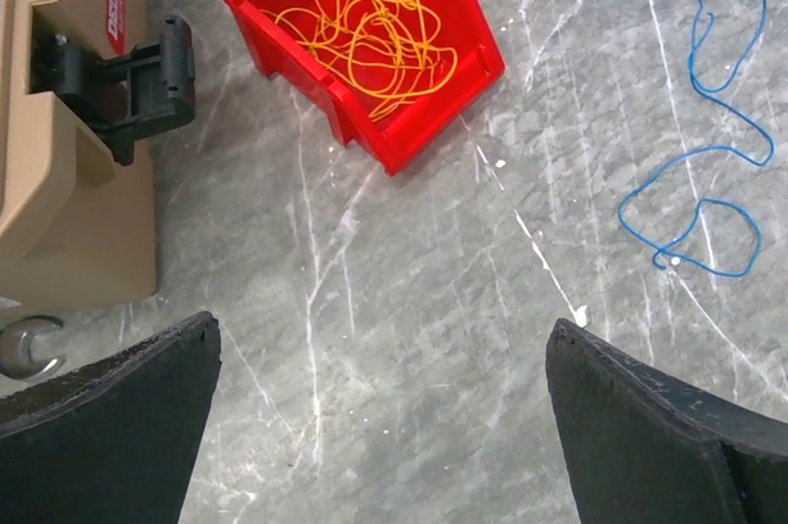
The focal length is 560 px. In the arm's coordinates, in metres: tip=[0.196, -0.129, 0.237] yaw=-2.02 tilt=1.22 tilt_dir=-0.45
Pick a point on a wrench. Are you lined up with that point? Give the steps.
Wrench: at (0, 348)
Spot straight below the gripper: (396, 401)
Gap right in the picture ≈ -0.272 m
Gap up in the picture ≈ 0.032 m
Picture right, in the arm's axes = (cos(yaw), sin(yaw)) = (cos(-2.02), sin(-2.02)) = (-0.434, -0.901)
Picture up, in the arm's axes = (-sin(yaw), cos(yaw)) = (0.901, -0.434)
Move = gap right · picture right + gap up · picture up = -0.272 · (-0.434, -0.901) + 0.032 · (0.901, -0.434) = (0.147, 0.231) m
Goal = tip + move = (0.196, -0.129) + (0.147, 0.231) = (0.343, 0.102) m
Length of the move = √(0.147² + 0.231²) = 0.274 m
Lined up (within 0.02 m)? 0.274 ≥ 0.02, so no
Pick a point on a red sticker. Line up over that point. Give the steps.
Red sticker: at (113, 9)
Spot straight below the gripper: (396, 401)
Gap right in the picture ≈ -0.198 m
Gap up in the picture ≈ 0.253 m
Picture right, in the arm's axes = (cos(yaw), sin(yaw)) = (cos(-2.02), sin(-2.02)) = (-0.434, -0.901)
Picture up, in the arm's axes = (-sin(yaw), cos(yaw)) = (0.901, -0.434)
Move = gap right · picture right + gap up · picture up = -0.198 · (-0.434, -0.901) + 0.253 · (0.901, -0.434) = (0.314, 0.069) m
Goal = tip + move = (0.196, -0.129) + (0.314, 0.069) = (0.510, -0.060) m
Length of the move = √(0.314² + 0.069²) = 0.321 m
Lined up before the move (within 0.02 m)? 0.321 ≥ 0.02, so no
